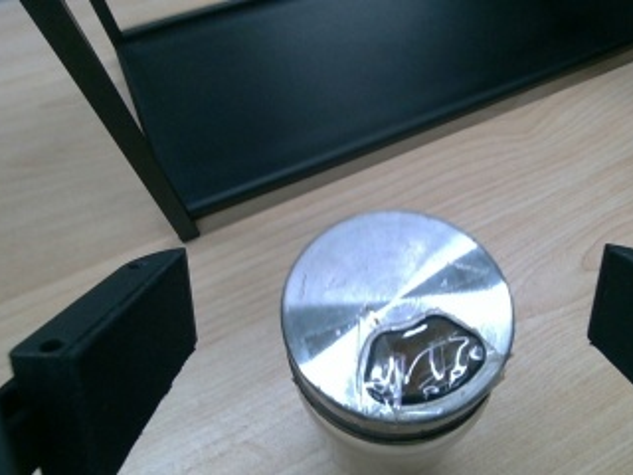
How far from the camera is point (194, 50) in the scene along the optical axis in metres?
0.318

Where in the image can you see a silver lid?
[396,319]

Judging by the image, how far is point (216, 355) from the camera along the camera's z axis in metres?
0.193

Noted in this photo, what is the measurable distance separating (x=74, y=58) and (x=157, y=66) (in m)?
0.191

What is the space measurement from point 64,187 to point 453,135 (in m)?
0.228

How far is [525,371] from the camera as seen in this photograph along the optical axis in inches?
6.91

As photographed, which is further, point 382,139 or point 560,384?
point 382,139

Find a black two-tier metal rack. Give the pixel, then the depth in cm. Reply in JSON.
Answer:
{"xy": [343, 90], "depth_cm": 27.7}

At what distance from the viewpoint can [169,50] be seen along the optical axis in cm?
32.0

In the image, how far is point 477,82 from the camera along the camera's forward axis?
26.9 cm

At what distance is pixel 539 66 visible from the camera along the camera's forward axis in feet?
0.899

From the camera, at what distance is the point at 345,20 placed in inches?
12.74

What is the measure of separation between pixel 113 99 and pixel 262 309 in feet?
0.348

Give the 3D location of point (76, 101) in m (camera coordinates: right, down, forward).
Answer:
(-0.162, -0.091, 0.298)

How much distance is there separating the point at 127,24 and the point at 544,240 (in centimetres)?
37.1

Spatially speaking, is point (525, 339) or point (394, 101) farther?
point (394, 101)

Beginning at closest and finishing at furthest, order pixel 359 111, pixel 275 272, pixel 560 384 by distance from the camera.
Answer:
1. pixel 560 384
2. pixel 275 272
3. pixel 359 111

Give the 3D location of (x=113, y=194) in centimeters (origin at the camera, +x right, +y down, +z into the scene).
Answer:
(-11.0, -2.3, 24.1)

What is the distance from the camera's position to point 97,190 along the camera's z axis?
244 millimetres
